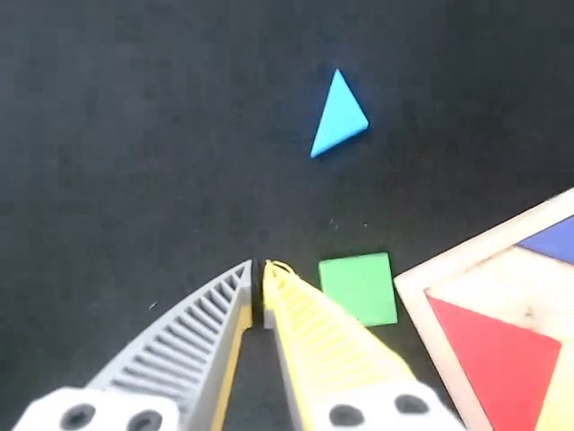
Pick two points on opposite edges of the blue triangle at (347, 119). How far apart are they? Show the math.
Real size ≈ 2.5 cm
Opposite edges: (322, 112), (368, 126)
Size in the image = √((368 − 322)² + (126 − 112)²) = 48 px
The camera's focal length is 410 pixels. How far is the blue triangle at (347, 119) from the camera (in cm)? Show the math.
Depth = focal length × real size ÷ size in the image = 410 × 2.5 ÷ 48 = 21.4 cm
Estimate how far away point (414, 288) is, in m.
0.209
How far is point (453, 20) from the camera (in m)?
0.218
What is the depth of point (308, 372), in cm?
8.6
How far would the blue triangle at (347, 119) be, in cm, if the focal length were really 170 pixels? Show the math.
Depth = focal length × real size ÷ size in the image = 170 × 2.5 ÷ 48 = 8.9 cm
